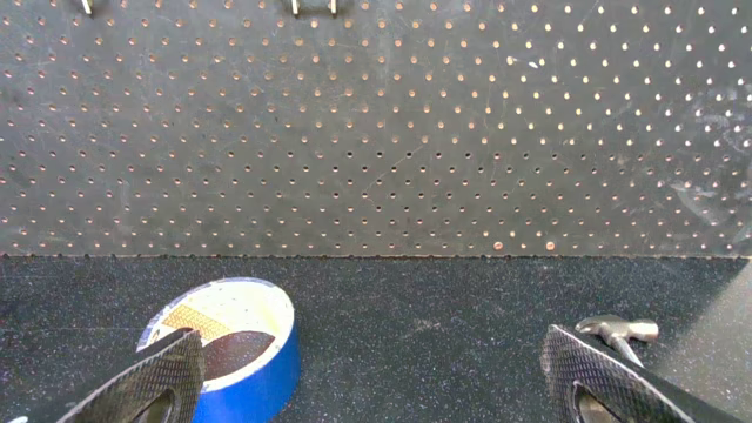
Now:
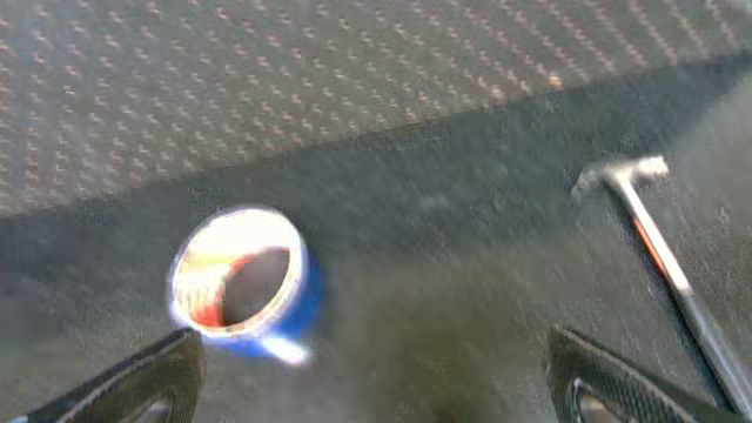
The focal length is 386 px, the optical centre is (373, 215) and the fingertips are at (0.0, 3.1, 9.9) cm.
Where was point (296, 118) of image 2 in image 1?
[317, 227]
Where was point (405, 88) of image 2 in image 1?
[418, 223]
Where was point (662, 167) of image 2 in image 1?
[655, 329]
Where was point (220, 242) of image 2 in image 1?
[212, 306]
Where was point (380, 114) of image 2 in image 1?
[390, 241]
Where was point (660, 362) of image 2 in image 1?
out of view
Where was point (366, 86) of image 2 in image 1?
[384, 213]
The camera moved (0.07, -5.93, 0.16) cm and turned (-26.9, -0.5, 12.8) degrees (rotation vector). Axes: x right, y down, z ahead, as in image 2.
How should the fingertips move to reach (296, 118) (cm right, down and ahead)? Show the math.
In image 1: (317, 227)
Lens distortion: small
Without the rotation = (317, 227) rotated by (26.9, 0.5, -12.8) degrees = (298, 50)
Shift in y = 50 - 118 = -68 px
Pixels from centre = 50 - 215 = -165 px
Depth = (focal length × move down - pixels from centre × move ahead) / shift = (386 × (-5.93) - (-165) × 0.16) / (-68) = (-2288.98 - (-26.4)) / (-68) = -2262.58 / (-68) = 33.3 cm
Right of the camera = (x - centre x) × depth / focal length = (296 - 373) × 33.3 / 386 = -6.6 cm
Down from the camera = (y - centre y) × depth / focal length = (118 - 215) × 33.3 / 386 = -8.4 cm
Offset = (right, down, depth) - fingertips = (-6.6, -8.4, 33.3) - (0.0, 3.1, 9.9) = (-6.6, -11.5, 23.4) cm
Between the fingers? no
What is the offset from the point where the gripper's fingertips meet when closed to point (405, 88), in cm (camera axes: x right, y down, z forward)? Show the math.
In image 1: (418, 223)
Lens distortion: small
Without the rotation = (418, 223) rotated by (26.9, 0.5, -12.8) degrees = (405, 18)
Shift in y = 18 - 88 = -70 px
Pixels from centre = 18 - 215 = -197 px
Depth = (focal length × move down - pixels from centre × move ahead) / shift = (386 × (-5.93) - (-197) × 0.16) / (-70) = (-2288.98 - (-31.52)) / (-70) = -2257.46 / (-70) = 32.2 cm
Right of the camera = (x - centre x) × depth / focal length = (405 - 373) × 32.2 / 386 = 2.7 cm
Down from the camera = (y - centre y) × depth / focal length = (88 - 215) × 32.2 / 386 = -10.6 cm
Offset = (right, down, depth) - fingertips = (2.7, -10.6, 32.2) - (0.0, 3.1, 9.9) = (2.7, -13.7, 22.3) cm
Between the fingers? no
